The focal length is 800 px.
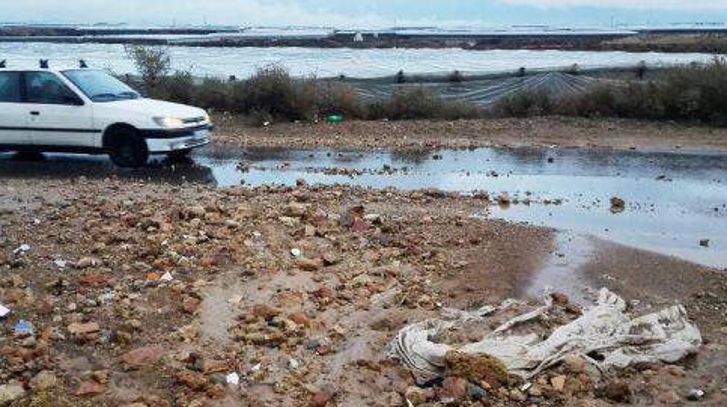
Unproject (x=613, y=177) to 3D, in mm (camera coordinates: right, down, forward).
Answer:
(3637, -381, 11862)

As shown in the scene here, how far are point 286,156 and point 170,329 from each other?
27.9 feet

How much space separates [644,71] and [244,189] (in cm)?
1424

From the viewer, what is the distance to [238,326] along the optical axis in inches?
221

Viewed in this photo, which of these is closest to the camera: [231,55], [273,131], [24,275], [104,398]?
[104,398]

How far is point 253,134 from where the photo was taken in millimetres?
16844

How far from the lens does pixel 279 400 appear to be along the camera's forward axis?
465cm

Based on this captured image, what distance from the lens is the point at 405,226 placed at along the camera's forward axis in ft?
27.0

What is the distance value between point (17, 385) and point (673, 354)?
163 inches

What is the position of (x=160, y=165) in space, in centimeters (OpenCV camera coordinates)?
(-329, -62, 1274)

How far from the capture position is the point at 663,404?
4740mm

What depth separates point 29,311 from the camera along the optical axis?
568 cm

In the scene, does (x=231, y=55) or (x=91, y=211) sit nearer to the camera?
(x=91, y=211)

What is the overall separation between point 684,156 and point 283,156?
6799 mm

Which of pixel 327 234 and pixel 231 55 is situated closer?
pixel 327 234

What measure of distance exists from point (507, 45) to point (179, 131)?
136ft

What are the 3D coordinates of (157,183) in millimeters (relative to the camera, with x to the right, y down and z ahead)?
(-2894, -286, 11034)

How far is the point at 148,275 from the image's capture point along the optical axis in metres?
6.50

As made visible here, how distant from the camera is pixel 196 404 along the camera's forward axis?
451cm

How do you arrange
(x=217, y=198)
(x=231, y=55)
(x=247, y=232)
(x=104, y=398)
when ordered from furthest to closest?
(x=231, y=55)
(x=217, y=198)
(x=247, y=232)
(x=104, y=398)

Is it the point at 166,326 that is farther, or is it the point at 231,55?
the point at 231,55

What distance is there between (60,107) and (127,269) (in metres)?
6.75

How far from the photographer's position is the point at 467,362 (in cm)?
493
